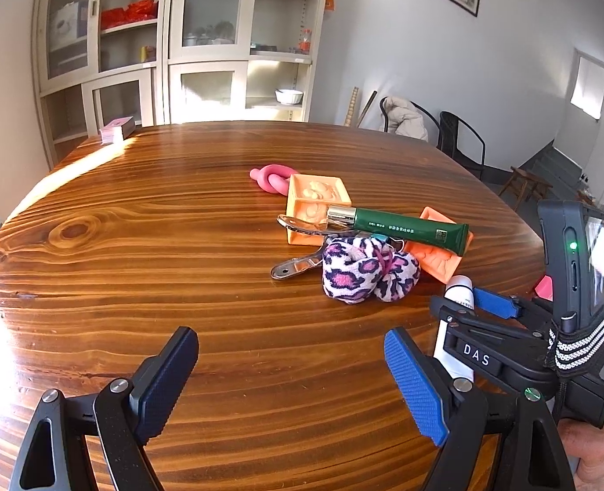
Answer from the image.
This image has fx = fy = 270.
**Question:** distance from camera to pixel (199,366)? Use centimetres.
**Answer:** Close to 15.9 centimetres.

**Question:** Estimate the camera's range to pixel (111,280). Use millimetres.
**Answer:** Depth: 198 millimetres.

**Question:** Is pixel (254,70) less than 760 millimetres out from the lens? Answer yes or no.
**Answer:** no

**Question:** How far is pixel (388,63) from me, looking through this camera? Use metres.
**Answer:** The camera is 1.649 metres from pixel (388,63).

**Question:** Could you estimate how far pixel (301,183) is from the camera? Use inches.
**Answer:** I'd estimate 10.5 inches.

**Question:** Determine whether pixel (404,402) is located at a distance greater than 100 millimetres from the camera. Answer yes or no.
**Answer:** yes

